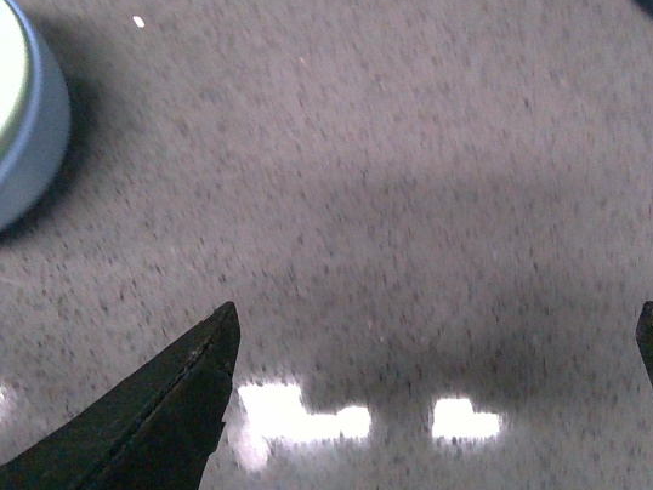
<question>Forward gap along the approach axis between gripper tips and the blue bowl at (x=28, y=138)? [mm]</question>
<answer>98 mm.</answer>
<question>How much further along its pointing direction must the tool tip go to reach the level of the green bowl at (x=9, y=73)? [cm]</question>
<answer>10.8 cm.</answer>
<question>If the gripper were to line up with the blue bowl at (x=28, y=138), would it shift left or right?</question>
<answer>Left.</answer>
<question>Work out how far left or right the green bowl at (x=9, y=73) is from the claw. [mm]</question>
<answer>154 mm left.</answer>
